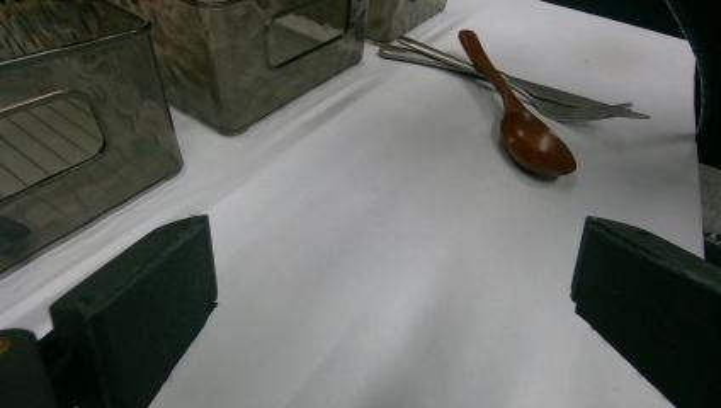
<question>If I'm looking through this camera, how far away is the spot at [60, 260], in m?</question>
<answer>Looks like 0.16 m.</answer>
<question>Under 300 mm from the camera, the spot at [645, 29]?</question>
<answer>No.</answer>
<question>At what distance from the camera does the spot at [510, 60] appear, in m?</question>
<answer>Maybe 0.35 m.</answer>
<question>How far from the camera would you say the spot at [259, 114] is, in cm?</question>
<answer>About 24 cm.</answer>
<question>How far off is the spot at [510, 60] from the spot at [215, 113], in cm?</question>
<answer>About 28 cm, straight-line.</answer>
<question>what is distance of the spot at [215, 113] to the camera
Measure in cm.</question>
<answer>Close to 22 cm.</answer>
